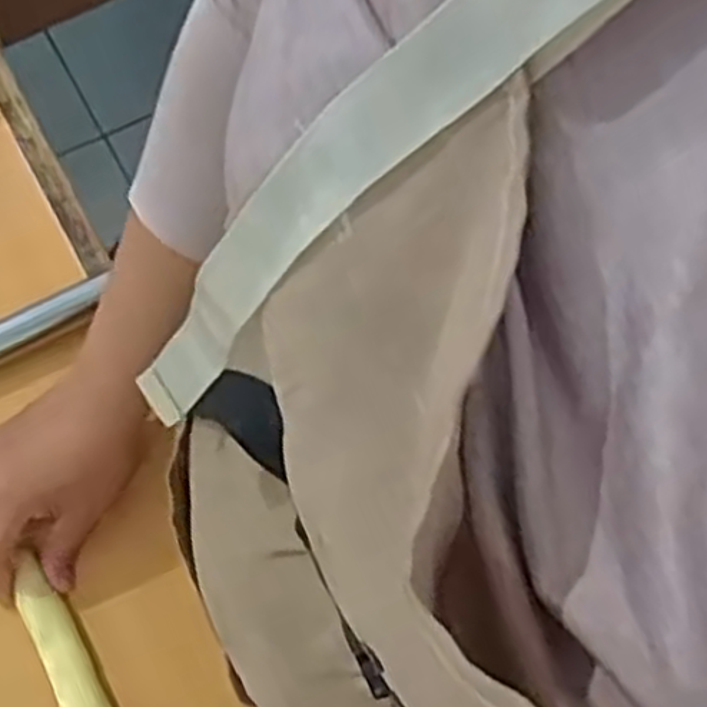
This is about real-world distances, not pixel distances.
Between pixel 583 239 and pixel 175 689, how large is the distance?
1.401ft

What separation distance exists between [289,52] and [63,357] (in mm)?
396

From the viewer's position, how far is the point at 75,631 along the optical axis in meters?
0.538

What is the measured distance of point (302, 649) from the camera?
1.201 feet

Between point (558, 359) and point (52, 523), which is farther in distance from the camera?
point (52, 523)

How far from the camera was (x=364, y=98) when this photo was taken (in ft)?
0.727

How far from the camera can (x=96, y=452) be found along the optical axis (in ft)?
1.742

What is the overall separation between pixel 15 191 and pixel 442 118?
0.488 metres

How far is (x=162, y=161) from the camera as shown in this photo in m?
0.446

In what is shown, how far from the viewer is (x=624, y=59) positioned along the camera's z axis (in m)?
0.207

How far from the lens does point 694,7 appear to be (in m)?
0.202

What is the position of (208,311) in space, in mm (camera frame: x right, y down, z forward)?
(-41, -11, 284)

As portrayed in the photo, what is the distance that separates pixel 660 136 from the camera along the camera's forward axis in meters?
0.209

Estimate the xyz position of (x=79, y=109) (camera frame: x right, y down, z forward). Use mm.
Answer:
(-373, -326, 1392)

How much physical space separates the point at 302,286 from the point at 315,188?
0.081ft

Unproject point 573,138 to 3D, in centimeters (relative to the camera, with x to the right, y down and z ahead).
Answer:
(4.2, -4.1, 21.2)

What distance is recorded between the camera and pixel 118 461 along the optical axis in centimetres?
54.7

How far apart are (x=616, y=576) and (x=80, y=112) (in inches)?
51.98

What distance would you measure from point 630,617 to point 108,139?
137.8 centimetres
